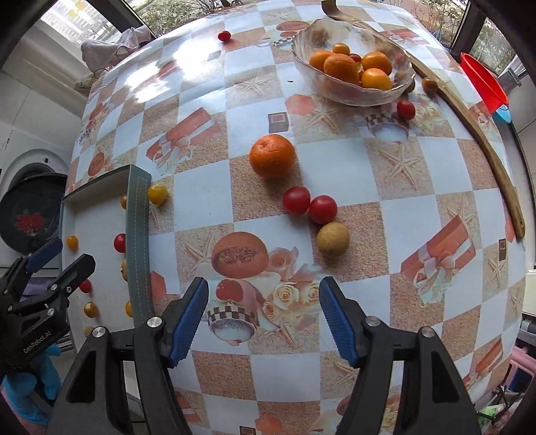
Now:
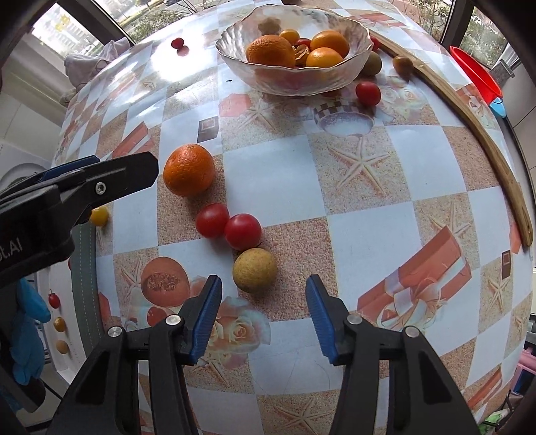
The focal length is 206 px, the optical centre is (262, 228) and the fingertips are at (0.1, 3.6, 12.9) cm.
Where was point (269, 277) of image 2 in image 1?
[347, 243]
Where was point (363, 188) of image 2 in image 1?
[403, 182]
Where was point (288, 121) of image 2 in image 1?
[348, 125]
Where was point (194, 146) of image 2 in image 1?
[280, 136]
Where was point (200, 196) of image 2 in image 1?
[277, 179]
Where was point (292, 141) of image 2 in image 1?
[352, 142]
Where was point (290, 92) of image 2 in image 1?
[351, 102]
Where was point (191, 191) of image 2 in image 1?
[277, 174]
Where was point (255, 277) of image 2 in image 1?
[340, 242]
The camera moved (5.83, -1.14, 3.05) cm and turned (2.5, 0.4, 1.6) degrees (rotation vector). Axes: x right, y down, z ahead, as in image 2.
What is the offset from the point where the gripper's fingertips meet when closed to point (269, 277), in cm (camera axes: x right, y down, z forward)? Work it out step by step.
Match in image 1: (347, 243)
Lens distortion: too large to triangulate
Estimated depth: about 11.2 cm
Right of the camera = (x - centre x) * depth / focal length = (269 - 262) * 11.2 / 206 = 0.4 cm
Down from the camera = (y - centre y) * depth / focal length = (277 - 228) * 11.2 / 206 = 2.7 cm
Offset = (right, down, depth) - fingertips = (0.4, 2.7, 11.2) - (0.1, 3.6, 12.9) = (0.3, -0.9, -1.7) cm
Between the fingers? maybe
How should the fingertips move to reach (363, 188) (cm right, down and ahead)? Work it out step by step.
Match in image 1: (403, 182)
Lens distortion: too large to triangulate
Estimated depth: about 12.5 cm
Right of the camera: about 6.8 cm
Down from the camera: about -2.7 cm
Offset = (right, down, depth) - fingertips = (6.8, -2.7, 12.5) - (0.1, 3.6, 12.9) = (6.7, -6.3, -0.4) cm
Between the fingers? no
